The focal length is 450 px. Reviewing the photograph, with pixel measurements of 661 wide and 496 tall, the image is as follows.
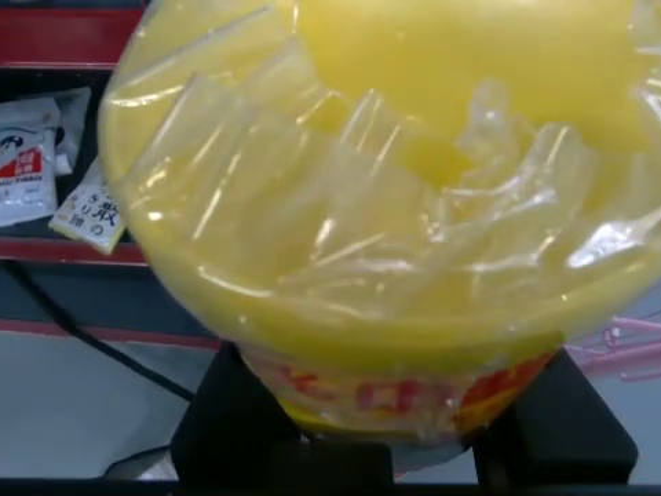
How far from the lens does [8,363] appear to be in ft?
3.751

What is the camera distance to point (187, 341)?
3.477 feet

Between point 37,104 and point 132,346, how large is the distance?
0.595 metres

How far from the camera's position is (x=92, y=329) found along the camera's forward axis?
1094 mm

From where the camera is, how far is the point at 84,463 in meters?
1.054

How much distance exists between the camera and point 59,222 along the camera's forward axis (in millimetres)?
712

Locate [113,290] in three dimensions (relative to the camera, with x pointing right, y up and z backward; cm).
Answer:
(-52.9, -10.3, -111.3)

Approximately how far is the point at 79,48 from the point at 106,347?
94.1cm

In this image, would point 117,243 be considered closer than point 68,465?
Yes

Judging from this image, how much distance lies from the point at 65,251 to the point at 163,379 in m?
0.467

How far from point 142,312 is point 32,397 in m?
0.348

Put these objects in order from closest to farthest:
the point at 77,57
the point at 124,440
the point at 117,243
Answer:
the point at 77,57 → the point at 117,243 → the point at 124,440

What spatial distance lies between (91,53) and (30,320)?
1.011 metres

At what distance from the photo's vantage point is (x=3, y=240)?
0.743 metres

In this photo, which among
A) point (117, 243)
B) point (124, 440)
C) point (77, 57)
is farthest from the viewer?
point (124, 440)

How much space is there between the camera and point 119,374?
1.098 m

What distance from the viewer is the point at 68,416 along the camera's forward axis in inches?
42.62

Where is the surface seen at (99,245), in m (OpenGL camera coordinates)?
(-0.348, 0.003, -0.689)

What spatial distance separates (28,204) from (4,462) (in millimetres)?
717

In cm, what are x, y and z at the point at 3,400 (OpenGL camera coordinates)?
(-79.7, -37.1, -111.4)

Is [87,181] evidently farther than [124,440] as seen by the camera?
No

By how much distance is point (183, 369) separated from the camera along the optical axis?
108.9 centimetres
